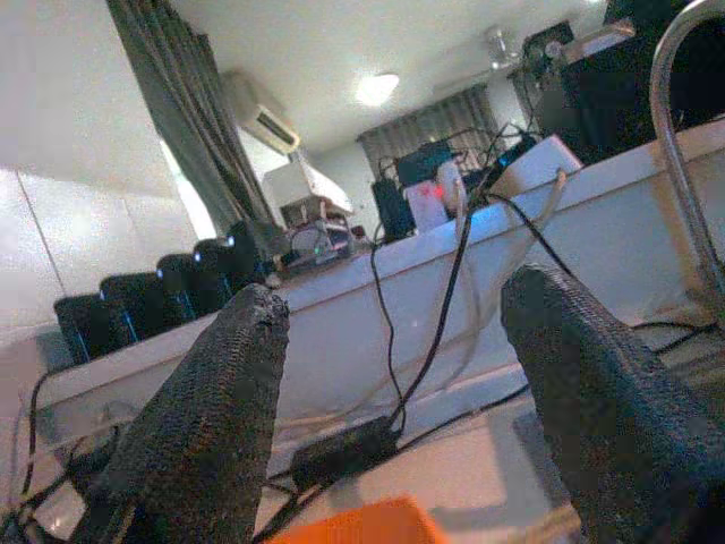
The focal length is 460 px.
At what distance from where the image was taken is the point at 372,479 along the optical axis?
505 mm

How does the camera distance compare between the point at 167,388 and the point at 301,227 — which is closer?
the point at 167,388

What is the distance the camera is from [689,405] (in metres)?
0.060

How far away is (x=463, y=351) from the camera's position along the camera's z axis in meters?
0.575

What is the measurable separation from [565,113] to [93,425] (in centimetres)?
82.0

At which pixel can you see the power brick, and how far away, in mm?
(346, 448), 546 mm

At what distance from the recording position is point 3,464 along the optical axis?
577 mm

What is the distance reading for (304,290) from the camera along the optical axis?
58.1cm

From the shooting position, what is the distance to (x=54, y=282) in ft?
2.525

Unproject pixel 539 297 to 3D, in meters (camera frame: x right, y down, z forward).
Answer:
(0.033, 0.004, 0.086)

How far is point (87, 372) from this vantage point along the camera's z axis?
0.624 meters

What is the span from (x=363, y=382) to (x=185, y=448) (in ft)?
1.770

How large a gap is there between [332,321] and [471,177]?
252 mm

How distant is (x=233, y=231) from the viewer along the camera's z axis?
2.188ft

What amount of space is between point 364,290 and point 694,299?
14.10 inches

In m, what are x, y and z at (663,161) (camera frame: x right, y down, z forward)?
(0.339, -0.130, 0.511)

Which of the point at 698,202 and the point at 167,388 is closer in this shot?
the point at 167,388

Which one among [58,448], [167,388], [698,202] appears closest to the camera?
[167,388]
